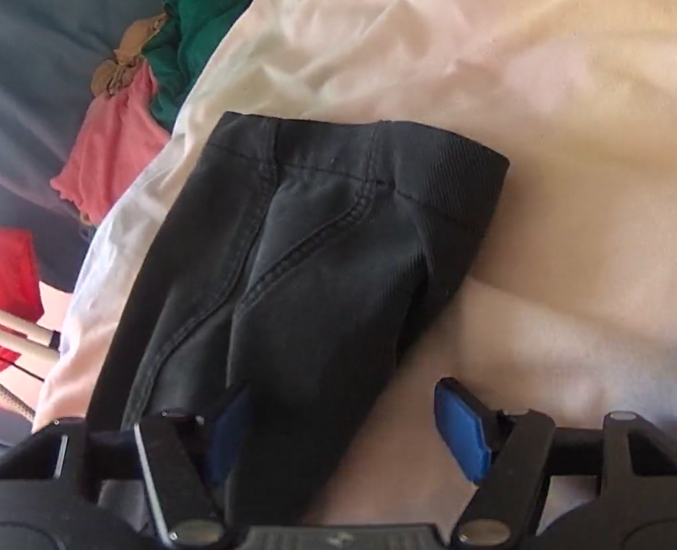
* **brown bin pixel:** Not in frame
